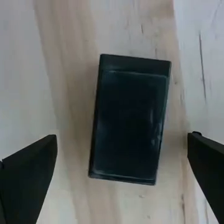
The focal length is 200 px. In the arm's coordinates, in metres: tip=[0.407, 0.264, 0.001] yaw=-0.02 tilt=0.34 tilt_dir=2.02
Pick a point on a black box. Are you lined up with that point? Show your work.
Black box: pixel (129, 118)
Where the gripper would land: (127, 144)
Gap right in the picture ≈ 0.001 m
Gap up in the picture ≈ 0.015 m
Picture right, in the arm's axes = (cos(yaw), sin(yaw)) = (cos(-0.02), sin(-0.02)) = (1.000, -0.020)
Picture up, in the arm's axes = (-sin(yaw), cos(yaw)) = (0.020, 1.000)
Move = gap right × picture right + gap up × picture up = 0.001 × (1.000, -0.020) + 0.015 × (0.020, 1.000) = (0.001, 0.015) m
Target = tip + move = (0.407, 0.264) + (0.001, 0.015) = (0.408, 0.279) m
Length of the move = √(0.001² + 0.015²) = 0.015 m
Lined up (within 0.02 m)? 0.015 < 0.02, so yes
